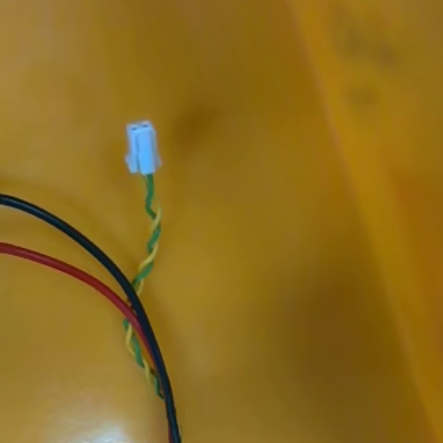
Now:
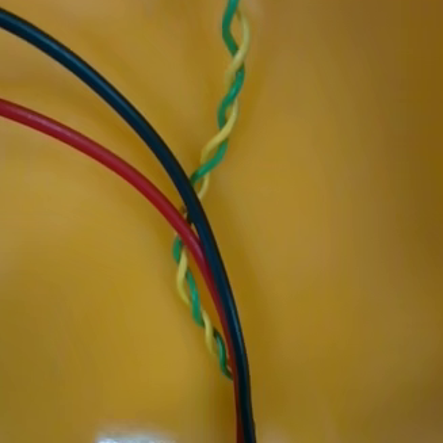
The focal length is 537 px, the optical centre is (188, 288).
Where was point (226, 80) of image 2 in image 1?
[150, 230]
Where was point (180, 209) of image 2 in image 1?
[126, 301]
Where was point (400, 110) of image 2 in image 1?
[254, 242]
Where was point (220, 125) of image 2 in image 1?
[148, 252]
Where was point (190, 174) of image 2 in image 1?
[132, 280]
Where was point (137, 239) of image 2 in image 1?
[100, 318]
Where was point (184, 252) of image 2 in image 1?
[130, 324]
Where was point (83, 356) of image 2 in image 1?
[68, 390]
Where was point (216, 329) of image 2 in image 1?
[152, 369]
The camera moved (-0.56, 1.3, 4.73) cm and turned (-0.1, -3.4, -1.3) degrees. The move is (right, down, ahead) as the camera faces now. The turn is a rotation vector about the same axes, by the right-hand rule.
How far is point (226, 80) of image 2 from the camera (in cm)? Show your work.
Same point in image 1: (150, 230)
Lens distortion: small
Without the rotation = (150, 230) rotated by (0.1, 3.4, 1.3) degrees = (183, 229)
Parallax in y = 229 - 80 = 149 px
Pixels from centre = 229 - 288 = -59 px
Depth = (focal length × move down - pixels from centre × move ahead) / parallax = (537 × 1.3 - (-59) × 4.73) / 149 = (698.1 - (-279.07)) / 149 = 977.17 / 149 = 6.6 cm
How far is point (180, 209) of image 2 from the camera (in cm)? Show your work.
Same point in image 1: (126, 301)
Lens distortion: small
Without the rotation = (126, 301) rotated by (0.1, 3.4, 1.3) degrees = (158, 299)
Parallax in y = 299 - 209 = 90 px
Pixels from centre = 299 - 288 = 11 px
Depth = (focal length × move down - pixels from centre × move ahead) / parallax = (537 × 1.3 - 11 × 4.73) / 90 = (698.1 - 52.03) / 90 = 646.07 / 90 = 7.2 cm
